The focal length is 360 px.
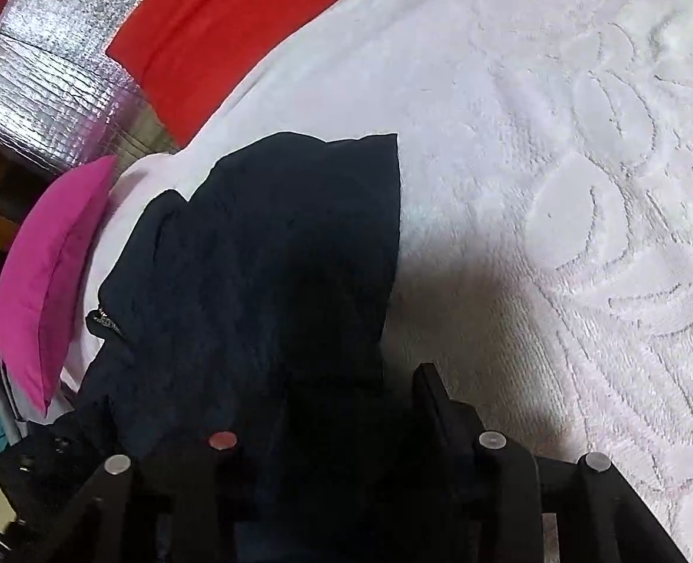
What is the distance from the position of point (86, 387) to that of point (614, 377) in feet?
1.67

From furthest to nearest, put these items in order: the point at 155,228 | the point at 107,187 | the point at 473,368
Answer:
the point at 107,187 > the point at 155,228 > the point at 473,368

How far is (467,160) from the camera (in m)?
0.16

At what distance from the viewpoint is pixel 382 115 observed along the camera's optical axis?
0.22 m

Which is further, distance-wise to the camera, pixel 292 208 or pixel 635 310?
pixel 292 208

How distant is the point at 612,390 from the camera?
0.09 meters

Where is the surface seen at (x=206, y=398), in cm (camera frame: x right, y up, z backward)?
(-7.7, -6.5, -18.3)

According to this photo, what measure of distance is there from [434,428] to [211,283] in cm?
16.7

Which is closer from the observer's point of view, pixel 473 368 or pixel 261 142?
pixel 473 368

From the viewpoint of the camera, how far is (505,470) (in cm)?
6.7

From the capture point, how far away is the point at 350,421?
120 millimetres

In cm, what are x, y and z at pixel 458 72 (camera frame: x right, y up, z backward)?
(6.8, 12.8, -18.8)

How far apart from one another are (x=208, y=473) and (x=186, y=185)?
0.42m

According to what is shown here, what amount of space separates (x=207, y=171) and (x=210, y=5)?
1.193ft

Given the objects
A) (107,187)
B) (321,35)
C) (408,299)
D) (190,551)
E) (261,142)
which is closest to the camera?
(190,551)

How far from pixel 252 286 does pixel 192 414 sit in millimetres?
88

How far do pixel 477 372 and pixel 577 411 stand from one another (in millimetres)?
41

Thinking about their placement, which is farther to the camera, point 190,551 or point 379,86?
point 379,86

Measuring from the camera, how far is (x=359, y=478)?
0.11 metres

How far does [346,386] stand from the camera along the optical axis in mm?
131

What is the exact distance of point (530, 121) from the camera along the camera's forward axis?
5.78 inches

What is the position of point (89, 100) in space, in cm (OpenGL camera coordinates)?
(-61.3, 42.6, -62.1)

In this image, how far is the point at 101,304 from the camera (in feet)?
0.97
